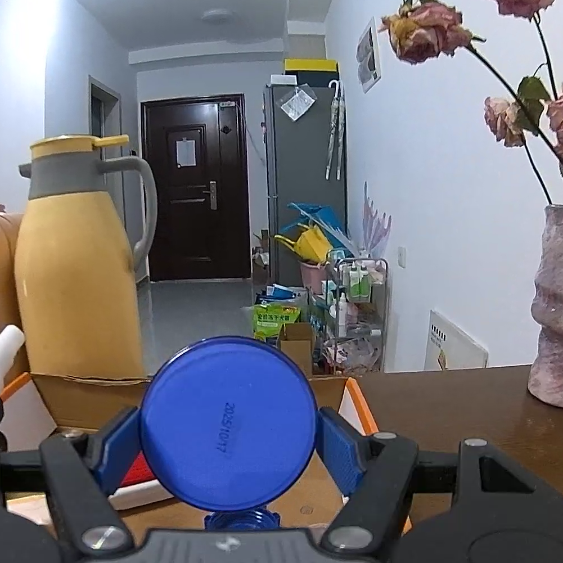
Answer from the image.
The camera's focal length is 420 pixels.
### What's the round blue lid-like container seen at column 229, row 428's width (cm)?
Maybe 6 cm.

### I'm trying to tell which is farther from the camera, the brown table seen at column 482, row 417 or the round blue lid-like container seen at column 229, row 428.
The brown table, I'd say.

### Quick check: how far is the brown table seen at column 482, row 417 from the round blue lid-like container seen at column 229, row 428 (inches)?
16 in

